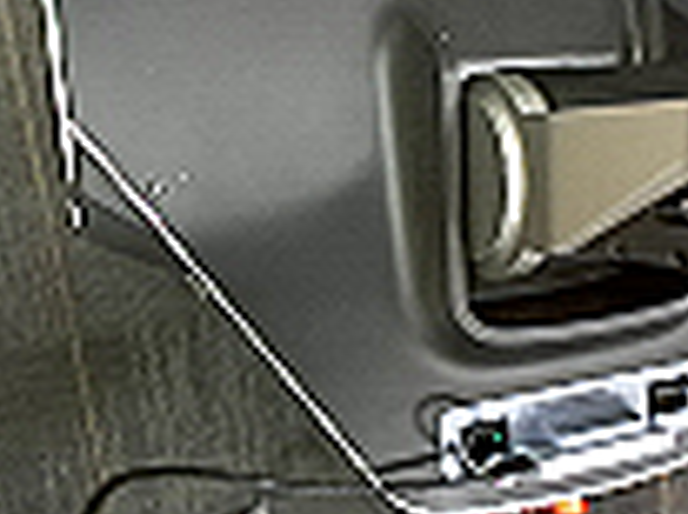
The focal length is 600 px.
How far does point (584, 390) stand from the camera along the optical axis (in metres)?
0.439

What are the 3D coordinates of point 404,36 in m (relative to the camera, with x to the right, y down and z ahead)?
(0.038, -0.140, 0.386)

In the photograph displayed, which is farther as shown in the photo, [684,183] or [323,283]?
[323,283]

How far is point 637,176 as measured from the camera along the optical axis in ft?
0.940

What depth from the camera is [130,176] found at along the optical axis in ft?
1.176

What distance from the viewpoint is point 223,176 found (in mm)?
372

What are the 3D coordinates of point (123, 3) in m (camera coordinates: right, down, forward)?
(-0.128, -0.148, 0.353)

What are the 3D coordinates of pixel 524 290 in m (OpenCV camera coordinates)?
(0.138, 0.026, 0.458)

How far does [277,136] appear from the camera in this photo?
37.8 cm

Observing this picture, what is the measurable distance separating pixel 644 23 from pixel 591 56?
0.147ft

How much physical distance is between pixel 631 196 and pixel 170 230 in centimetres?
25.5

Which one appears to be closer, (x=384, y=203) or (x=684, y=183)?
(x=684, y=183)

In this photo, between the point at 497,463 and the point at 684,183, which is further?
the point at 497,463

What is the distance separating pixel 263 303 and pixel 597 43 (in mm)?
322

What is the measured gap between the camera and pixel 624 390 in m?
0.448

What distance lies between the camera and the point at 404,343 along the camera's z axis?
400mm

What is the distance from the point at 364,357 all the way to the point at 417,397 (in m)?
0.049

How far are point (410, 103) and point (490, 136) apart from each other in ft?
0.207

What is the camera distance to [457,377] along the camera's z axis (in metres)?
0.411

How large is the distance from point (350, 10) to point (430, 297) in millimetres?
191

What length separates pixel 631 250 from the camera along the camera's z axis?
29.6 centimetres
